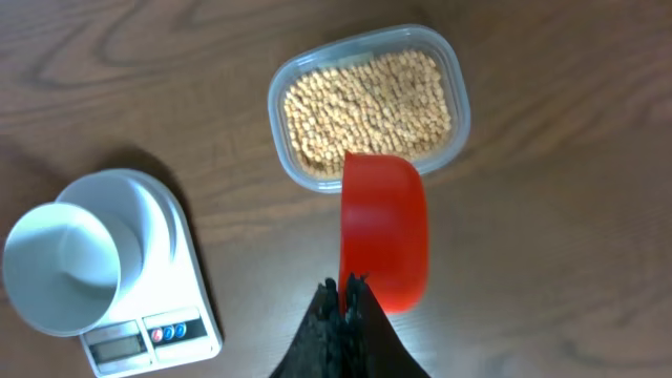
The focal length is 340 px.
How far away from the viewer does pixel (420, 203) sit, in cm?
11.2 centimeters
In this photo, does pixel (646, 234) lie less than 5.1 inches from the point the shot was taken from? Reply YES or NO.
NO
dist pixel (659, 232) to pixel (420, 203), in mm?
344 millimeters
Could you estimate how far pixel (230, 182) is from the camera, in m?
0.369 meters
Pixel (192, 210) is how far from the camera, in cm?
37.5 centimeters
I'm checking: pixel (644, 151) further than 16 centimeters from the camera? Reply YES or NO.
YES
